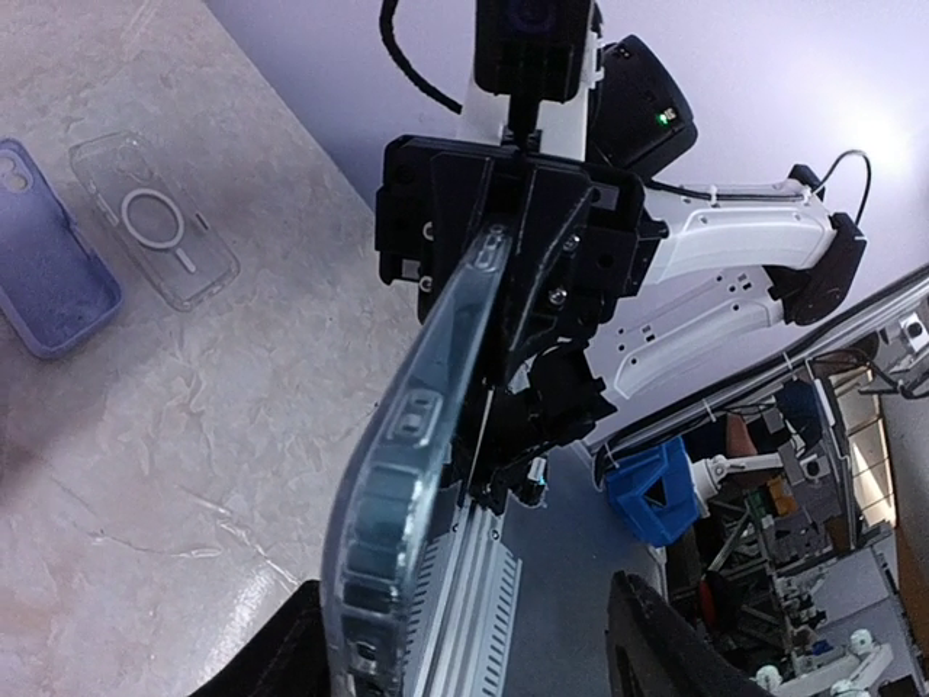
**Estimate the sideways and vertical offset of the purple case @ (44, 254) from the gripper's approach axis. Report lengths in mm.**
Left by 254 millimetres, then up by 36 millimetres.

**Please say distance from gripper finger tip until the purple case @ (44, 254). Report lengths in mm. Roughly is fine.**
Approximately 309 millimetres.

